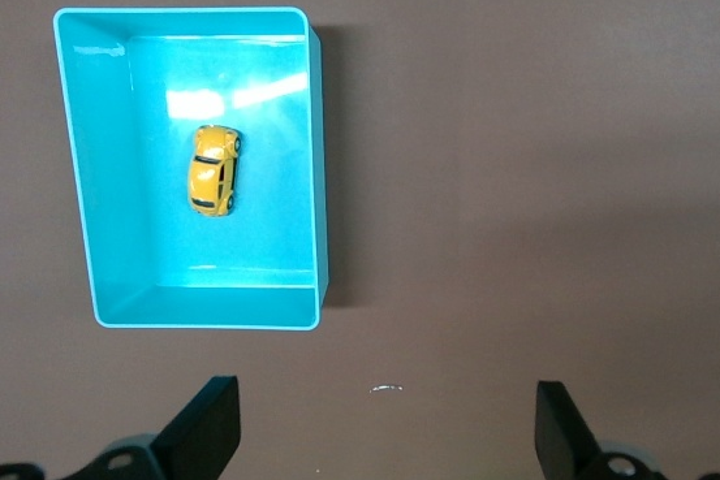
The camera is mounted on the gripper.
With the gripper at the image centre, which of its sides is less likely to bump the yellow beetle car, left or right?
right
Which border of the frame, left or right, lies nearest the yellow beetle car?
left
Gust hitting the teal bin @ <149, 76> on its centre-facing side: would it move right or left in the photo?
left
